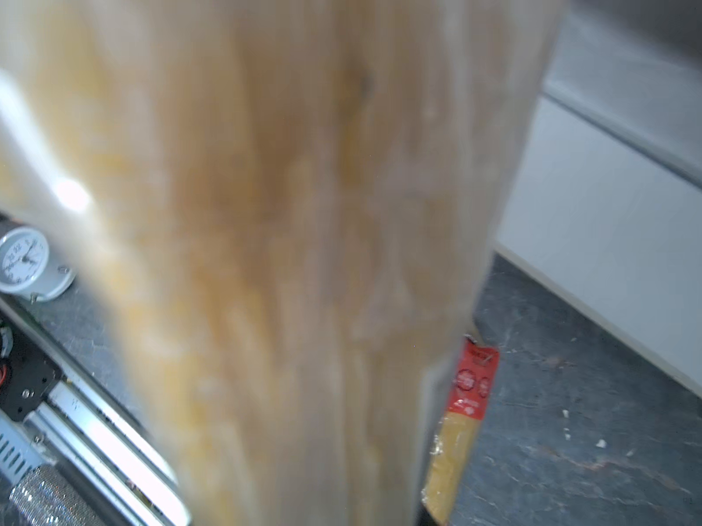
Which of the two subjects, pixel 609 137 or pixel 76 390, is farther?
pixel 609 137

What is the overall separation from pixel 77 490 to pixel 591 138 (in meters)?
0.74

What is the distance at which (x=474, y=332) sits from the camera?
1.244ft

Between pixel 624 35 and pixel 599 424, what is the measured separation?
0.47 meters

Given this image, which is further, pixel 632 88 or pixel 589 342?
pixel 632 88

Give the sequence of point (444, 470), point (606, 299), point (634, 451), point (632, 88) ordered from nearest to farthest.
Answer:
point (444, 470), point (606, 299), point (634, 451), point (632, 88)

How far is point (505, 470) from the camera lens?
14.73 inches

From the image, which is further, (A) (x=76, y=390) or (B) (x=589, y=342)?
(B) (x=589, y=342)

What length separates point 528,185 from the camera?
0.39m

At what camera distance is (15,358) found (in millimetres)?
329

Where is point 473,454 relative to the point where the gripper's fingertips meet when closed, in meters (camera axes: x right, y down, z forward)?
(0.157, 0.165, 0.281)

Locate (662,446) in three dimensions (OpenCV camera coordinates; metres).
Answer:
(0.365, 0.203, 0.400)

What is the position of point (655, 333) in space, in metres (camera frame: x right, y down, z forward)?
(0.322, 0.071, 0.360)

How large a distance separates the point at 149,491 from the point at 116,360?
6.02 inches

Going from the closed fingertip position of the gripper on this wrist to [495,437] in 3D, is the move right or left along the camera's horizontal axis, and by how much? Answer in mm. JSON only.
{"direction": "right", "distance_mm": 184}

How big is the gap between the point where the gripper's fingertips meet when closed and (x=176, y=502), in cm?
37.1

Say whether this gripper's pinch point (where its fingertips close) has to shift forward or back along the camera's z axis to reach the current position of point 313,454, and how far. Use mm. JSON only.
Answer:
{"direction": "back", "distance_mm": 19}

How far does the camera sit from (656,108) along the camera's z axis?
1.570 ft

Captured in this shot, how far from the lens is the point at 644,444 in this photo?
0.40 m

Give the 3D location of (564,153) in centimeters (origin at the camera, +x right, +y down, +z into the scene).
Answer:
(26.0, -12.7, 40.0)

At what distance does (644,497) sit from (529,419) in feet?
0.46

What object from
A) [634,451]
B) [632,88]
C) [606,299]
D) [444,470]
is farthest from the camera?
[632,88]

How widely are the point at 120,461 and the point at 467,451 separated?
40.5 centimetres

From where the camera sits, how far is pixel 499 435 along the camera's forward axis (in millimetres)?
382

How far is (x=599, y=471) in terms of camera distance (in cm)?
38.5

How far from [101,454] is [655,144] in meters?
0.88

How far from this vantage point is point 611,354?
418 mm
